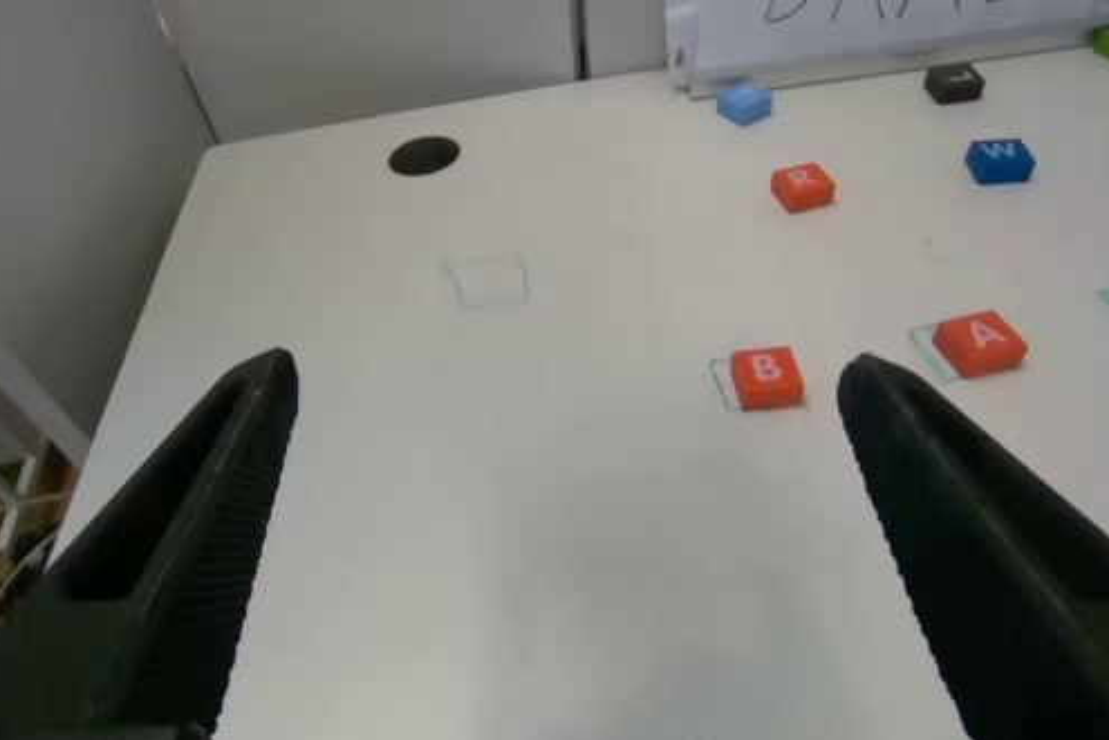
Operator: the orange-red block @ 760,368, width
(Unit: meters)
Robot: 0.034
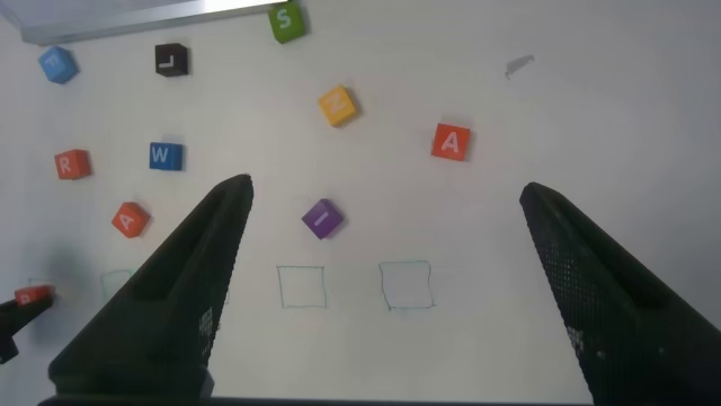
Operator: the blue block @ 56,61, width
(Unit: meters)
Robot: 0.035
